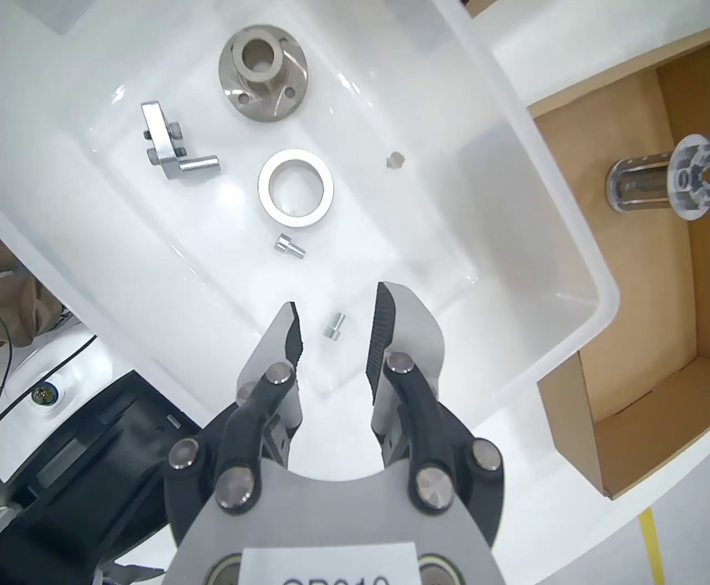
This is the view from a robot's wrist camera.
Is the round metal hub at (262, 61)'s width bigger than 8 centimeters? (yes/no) no
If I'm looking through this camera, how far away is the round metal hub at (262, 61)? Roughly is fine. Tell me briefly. Estimated at 17 centimeters.
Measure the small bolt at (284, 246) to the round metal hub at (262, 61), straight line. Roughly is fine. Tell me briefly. ~12 centimeters
